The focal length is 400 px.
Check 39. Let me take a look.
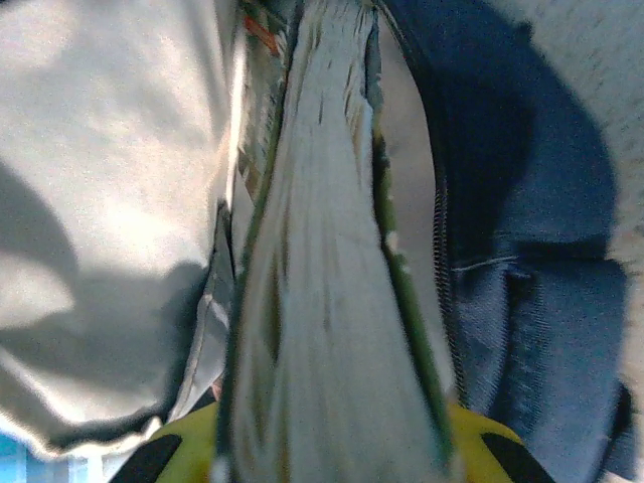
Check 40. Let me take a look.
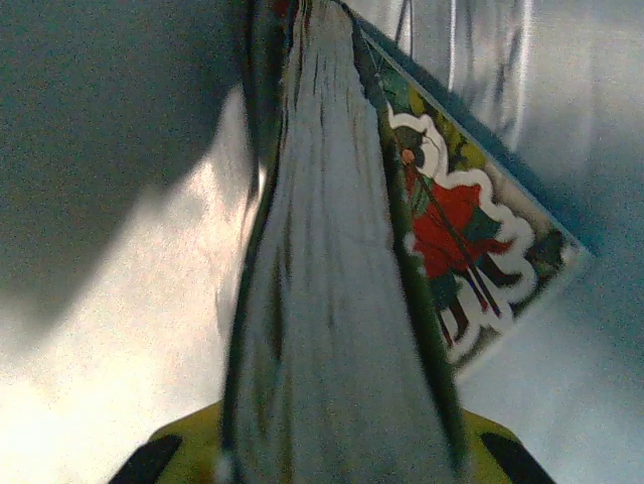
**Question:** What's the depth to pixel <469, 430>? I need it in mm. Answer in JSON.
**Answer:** {"answer_mm": 64}

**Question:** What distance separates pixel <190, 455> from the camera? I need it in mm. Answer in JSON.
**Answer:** {"answer_mm": 58}

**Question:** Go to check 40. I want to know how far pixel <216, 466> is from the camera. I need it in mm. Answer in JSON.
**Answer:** {"answer_mm": 58}

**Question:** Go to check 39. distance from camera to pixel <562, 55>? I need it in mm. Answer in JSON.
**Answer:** {"answer_mm": 153}

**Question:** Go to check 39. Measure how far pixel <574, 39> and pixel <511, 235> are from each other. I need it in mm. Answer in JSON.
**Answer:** {"answer_mm": 79}

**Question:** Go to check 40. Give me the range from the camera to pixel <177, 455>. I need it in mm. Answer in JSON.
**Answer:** {"answer_mm": 58}

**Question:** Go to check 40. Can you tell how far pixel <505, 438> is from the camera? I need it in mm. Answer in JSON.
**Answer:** {"answer_mm": 62}

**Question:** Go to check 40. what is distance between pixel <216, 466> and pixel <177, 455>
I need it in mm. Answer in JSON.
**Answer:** {"answer_mm": 6}

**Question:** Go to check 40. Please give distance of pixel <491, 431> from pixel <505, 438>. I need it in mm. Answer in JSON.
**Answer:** {"answer_mm": 2}

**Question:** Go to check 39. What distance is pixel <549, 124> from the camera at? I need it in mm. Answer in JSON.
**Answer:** {"answer_mm": 153}

